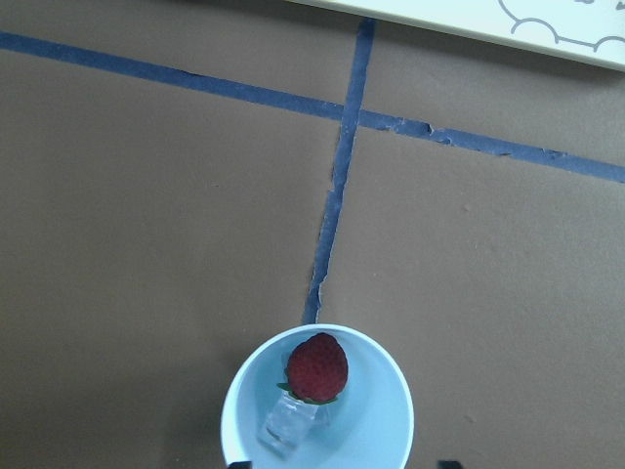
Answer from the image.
i need the depth for pixel (x=162, y=324)
A rough figure will do. Spell it out. -> twenty-six centimetres
i need the depth for pixel (x=167, y=269)
A rough figure will do. Spell it out. -> twenty-six centimetres
i need the depth for pixel (x=64, y=295)
A rough figure will do. Spell it out. -> twenty-six centimetres
i need the depth for pixel (x=438, y=43)
A rough figure will do. Spell it out. -> twenty-eight centimetres
i need the depth for pixel (x=25, y=70)
A rough figure will do. Spell it out. -> twenty-six centimetres
